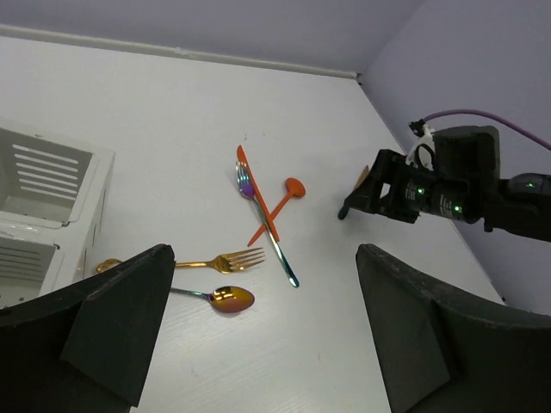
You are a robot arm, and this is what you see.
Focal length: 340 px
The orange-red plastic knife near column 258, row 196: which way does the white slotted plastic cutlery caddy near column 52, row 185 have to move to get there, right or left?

Right.

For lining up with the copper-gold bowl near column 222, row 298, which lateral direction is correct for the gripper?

Left.

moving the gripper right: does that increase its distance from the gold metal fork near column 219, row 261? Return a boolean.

True

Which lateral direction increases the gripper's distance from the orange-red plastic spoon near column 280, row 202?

Left.

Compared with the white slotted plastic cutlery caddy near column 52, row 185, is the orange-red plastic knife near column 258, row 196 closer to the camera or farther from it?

Farther.

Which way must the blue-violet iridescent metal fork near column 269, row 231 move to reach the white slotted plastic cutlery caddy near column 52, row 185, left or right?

Left.

